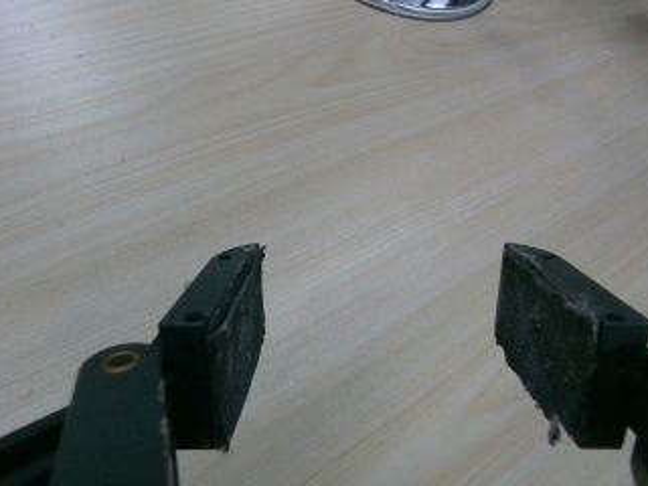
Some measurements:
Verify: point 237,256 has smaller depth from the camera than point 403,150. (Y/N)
Y

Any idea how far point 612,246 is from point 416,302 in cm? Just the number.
11.9

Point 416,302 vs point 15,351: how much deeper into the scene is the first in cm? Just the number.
3.4

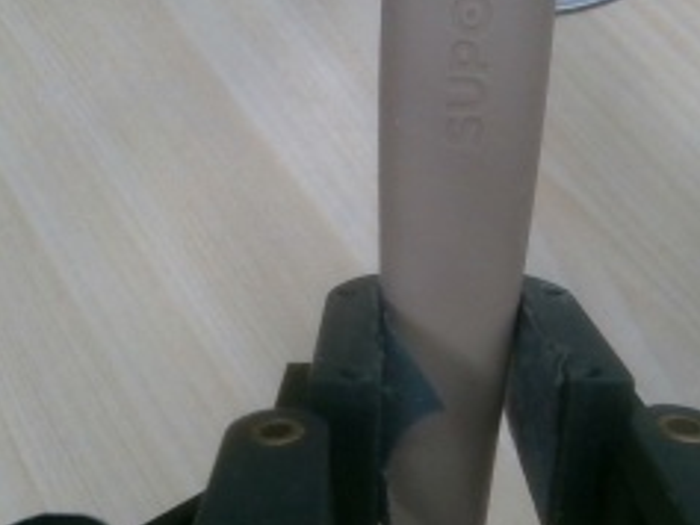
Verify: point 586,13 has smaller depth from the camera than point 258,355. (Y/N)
N

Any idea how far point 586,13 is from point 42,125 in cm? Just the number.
20.1

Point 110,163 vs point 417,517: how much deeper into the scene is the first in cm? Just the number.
13.5

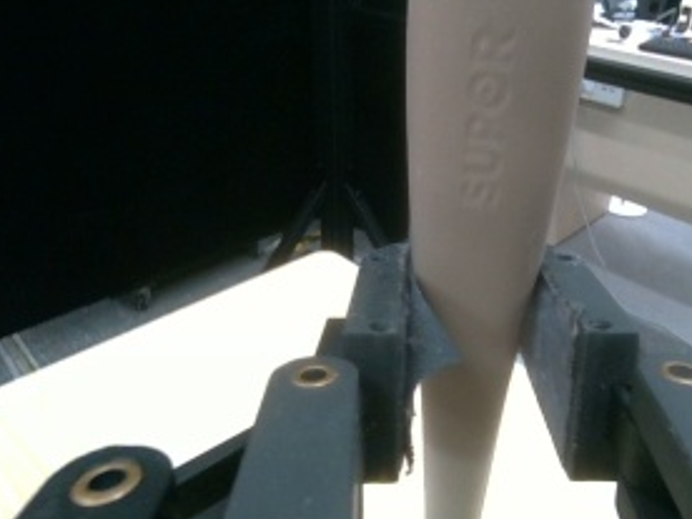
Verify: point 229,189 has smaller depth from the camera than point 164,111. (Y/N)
N

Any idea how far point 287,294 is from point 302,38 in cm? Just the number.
105.6

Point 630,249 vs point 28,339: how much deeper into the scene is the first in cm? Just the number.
34.1

